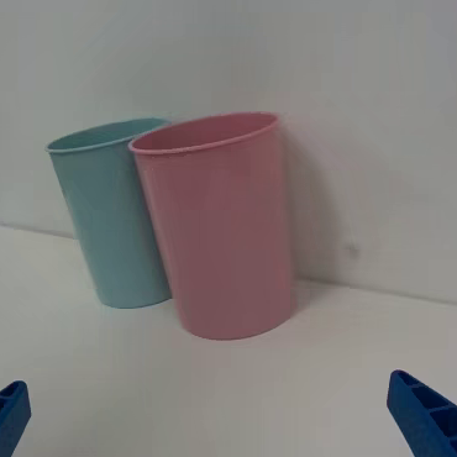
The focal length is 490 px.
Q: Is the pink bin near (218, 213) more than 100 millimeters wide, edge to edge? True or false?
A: true
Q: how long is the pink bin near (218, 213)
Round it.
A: 27 centimeters
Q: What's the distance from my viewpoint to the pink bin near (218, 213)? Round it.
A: 48 centimeters
